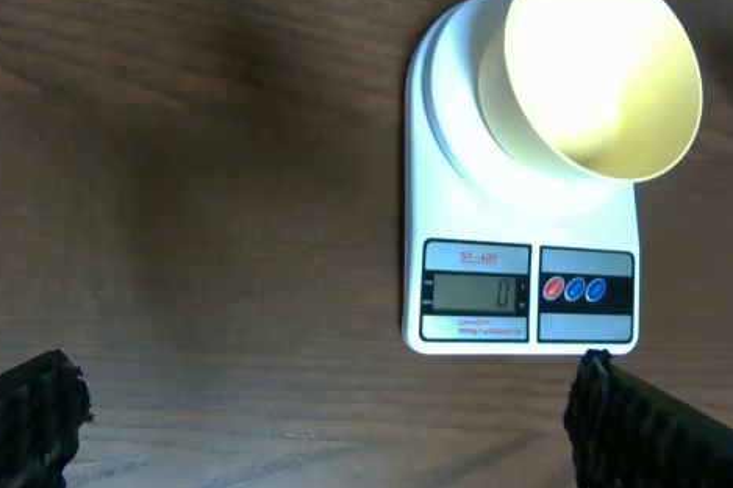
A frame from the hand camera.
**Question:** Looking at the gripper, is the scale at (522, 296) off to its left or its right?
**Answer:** Right

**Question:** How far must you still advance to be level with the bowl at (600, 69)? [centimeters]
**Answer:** 23.7 cm

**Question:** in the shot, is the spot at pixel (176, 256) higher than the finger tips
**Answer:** Yes

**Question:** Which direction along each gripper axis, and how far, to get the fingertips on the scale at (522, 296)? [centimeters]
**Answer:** Right: 11.0 cm; down: 9.9 cm; forward: 16.7 cm

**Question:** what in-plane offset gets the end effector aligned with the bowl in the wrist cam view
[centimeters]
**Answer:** Right: 16.1 cm; up: 1.5 cm

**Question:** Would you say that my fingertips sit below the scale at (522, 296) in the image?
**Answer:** Yes

